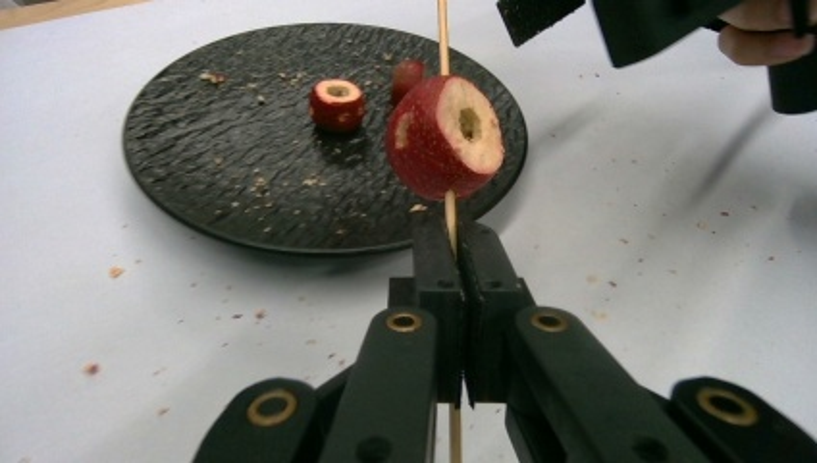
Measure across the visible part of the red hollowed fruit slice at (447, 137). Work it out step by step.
Actual span ≈ 2.6 cm
Edge pixels: (399, 178), (489, 102)
Span in the image = √((489 − 399)² + (178 − 102)²) = 118 px
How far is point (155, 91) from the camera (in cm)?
22.3
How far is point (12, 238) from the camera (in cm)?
17.9
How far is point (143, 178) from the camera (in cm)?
17.8
